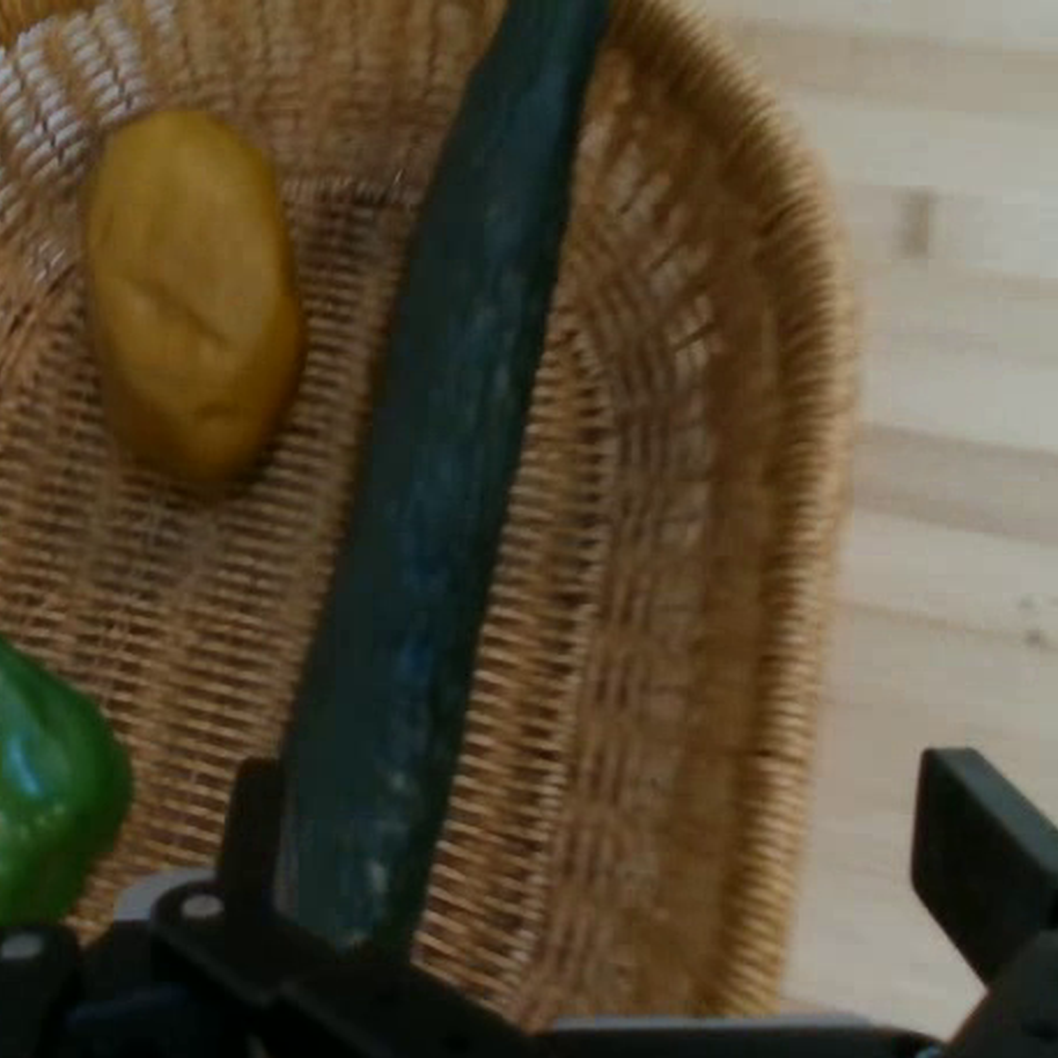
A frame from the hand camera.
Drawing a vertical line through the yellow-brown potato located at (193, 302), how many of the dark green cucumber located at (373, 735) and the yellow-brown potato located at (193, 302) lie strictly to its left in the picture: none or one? None
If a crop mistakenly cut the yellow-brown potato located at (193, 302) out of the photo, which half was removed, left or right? Left
